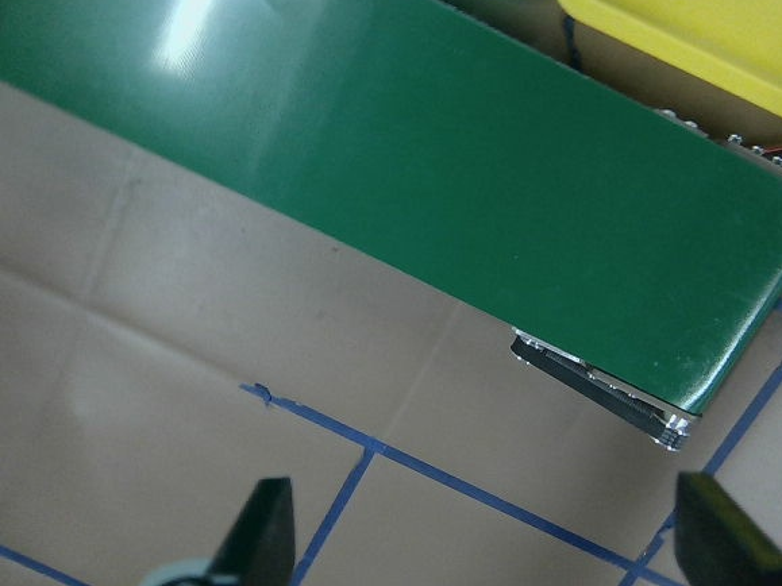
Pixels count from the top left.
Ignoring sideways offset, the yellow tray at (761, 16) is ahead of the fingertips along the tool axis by 0.253 m.
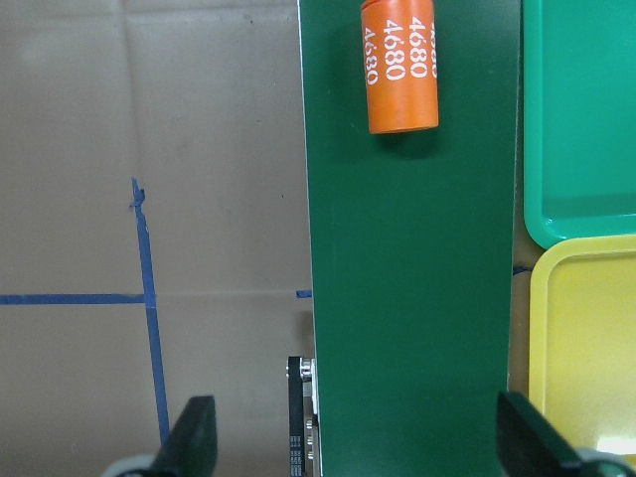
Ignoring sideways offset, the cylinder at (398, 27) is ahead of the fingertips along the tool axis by 0.131 m.
